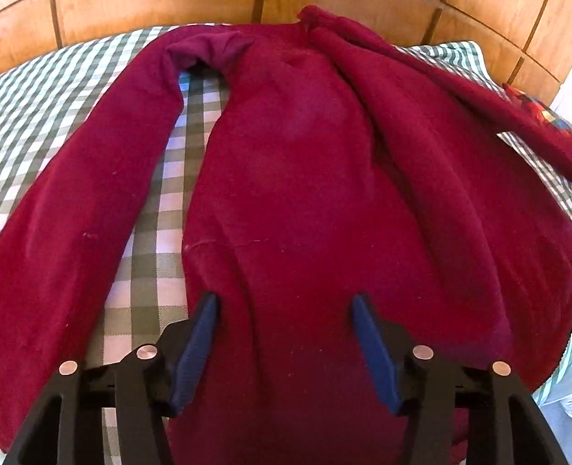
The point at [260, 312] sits 119 mm from the camera.
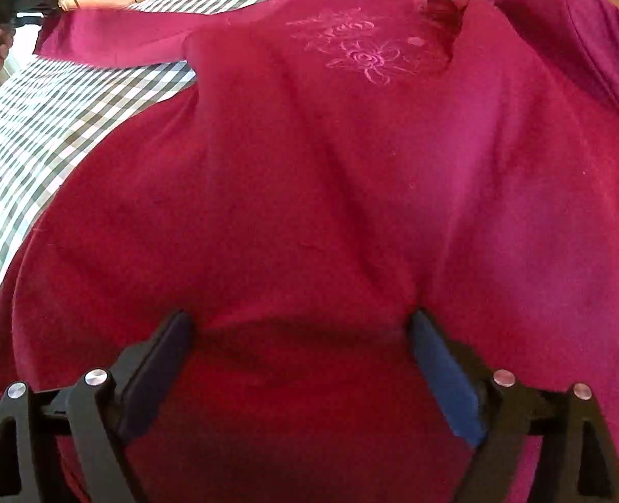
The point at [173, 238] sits 134 mm from the camera.
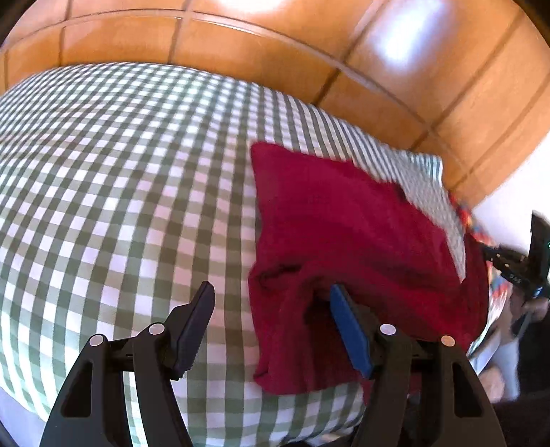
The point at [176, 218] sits 191 mm from the camera.
